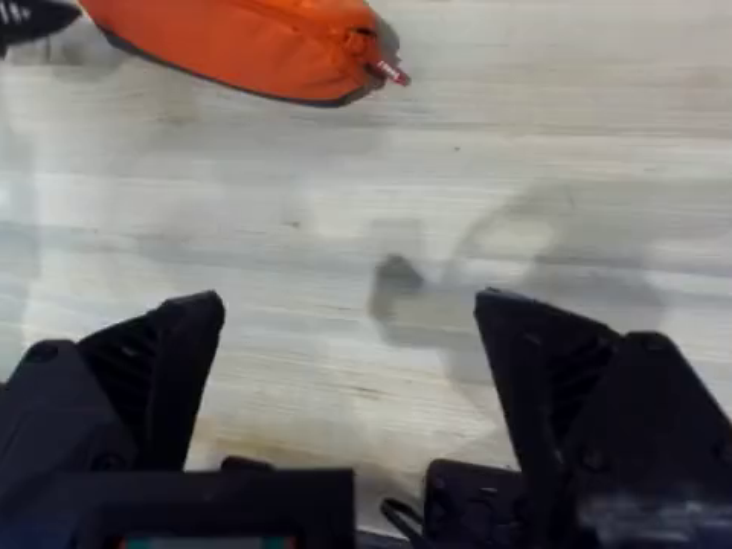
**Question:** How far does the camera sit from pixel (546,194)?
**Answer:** Around 39.3 cm.

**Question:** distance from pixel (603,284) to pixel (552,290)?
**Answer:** 3.3 cm

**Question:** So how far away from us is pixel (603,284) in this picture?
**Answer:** Approximately 39.1 cm.

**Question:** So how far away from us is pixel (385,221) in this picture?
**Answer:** 41.9 cm, roughly.

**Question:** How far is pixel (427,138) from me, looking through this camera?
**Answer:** I'd estimate 40.7 cm.

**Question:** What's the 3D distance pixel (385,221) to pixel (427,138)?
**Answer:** Roughly 6.8 cm.

